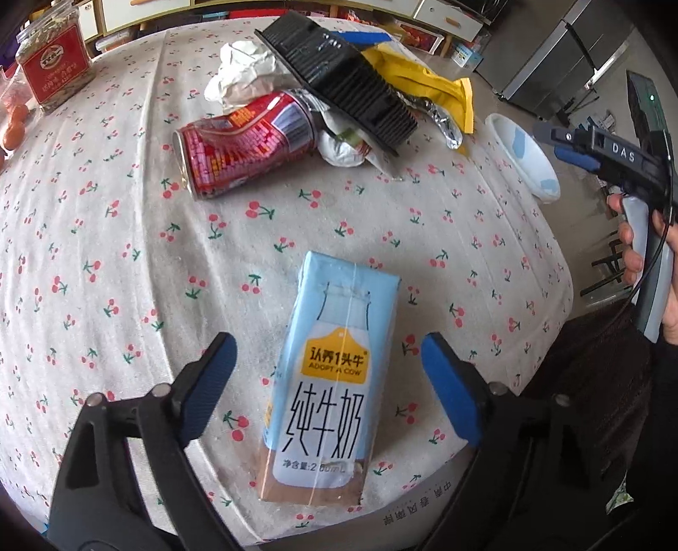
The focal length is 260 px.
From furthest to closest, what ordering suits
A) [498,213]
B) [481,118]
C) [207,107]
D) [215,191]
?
[481,118]
[498,213]
[207,107]
[215,191]

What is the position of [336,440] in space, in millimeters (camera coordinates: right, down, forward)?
(3, 71, 90)

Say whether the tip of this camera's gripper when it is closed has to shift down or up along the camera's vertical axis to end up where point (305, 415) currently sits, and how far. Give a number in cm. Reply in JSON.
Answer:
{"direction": "down", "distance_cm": 2.5}

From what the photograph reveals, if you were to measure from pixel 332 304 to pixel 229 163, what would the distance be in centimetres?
9.0

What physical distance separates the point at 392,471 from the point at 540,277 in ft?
0.751

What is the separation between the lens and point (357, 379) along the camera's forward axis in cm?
10.1

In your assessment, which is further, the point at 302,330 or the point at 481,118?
the point at 481,118

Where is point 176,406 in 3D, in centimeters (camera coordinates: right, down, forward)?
(-4.6, 4.3, 6.1)

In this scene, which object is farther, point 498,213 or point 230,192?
point 498,213

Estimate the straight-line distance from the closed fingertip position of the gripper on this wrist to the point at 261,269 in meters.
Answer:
0.053

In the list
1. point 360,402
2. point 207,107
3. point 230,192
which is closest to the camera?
point 360,402

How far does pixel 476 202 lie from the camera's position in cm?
21.1

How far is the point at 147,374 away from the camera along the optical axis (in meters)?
0.107

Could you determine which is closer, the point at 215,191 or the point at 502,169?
the point at 215,191

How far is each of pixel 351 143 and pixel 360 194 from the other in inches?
1.55

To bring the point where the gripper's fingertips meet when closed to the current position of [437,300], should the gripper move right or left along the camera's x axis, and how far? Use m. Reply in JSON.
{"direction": "right", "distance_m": 0.075}

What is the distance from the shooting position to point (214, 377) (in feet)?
0.278

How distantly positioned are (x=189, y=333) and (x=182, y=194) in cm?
8.9

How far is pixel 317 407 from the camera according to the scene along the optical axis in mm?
94

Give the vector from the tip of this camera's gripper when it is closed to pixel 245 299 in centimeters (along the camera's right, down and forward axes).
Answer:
(-4.6, -1.7, 0.8)

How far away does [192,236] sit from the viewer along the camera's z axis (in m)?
0.141

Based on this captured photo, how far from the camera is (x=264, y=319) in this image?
0.451ft

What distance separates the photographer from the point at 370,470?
0.119m

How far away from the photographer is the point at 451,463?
128mm

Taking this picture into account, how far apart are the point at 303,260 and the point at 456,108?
0.781 feet

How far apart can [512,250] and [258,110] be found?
24.5 centimetres

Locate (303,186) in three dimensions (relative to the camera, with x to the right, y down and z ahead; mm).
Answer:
(-17, -55, 172)
